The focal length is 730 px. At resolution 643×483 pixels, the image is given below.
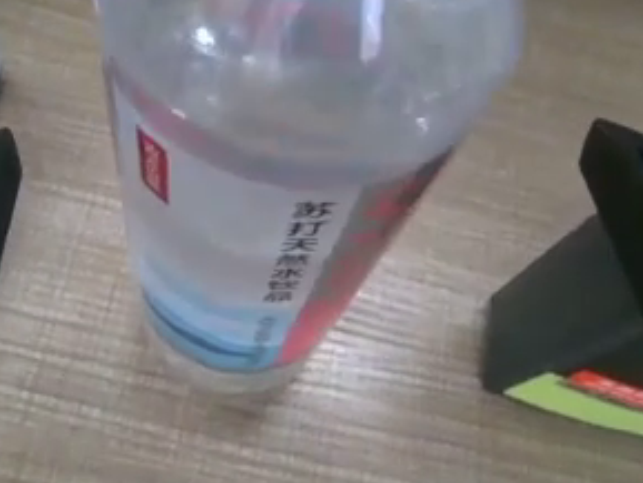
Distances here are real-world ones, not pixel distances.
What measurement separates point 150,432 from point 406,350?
90 millimetres

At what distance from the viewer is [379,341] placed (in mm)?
257

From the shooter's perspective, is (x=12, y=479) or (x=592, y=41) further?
(x=592, y=41)

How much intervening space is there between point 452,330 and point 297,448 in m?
0.068

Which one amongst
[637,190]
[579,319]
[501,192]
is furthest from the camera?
[501,192]

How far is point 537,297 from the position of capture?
231mm

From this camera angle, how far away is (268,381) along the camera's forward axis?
0.739ft

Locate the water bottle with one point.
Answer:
(310, 56)

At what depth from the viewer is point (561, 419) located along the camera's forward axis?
25.9 cm

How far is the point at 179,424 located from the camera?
0.773 ft

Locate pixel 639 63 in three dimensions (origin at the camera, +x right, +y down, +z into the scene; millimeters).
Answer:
(131, -75, 313)

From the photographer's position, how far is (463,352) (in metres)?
0.262

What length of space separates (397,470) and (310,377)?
0.040m

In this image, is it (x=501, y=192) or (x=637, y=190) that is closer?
(x=637, y=190)

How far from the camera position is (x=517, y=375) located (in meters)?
0.236

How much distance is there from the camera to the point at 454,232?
10.86 inches

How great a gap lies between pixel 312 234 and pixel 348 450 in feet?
0.452

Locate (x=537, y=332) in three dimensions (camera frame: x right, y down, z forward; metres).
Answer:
(0.063, 0.026, 0.227)
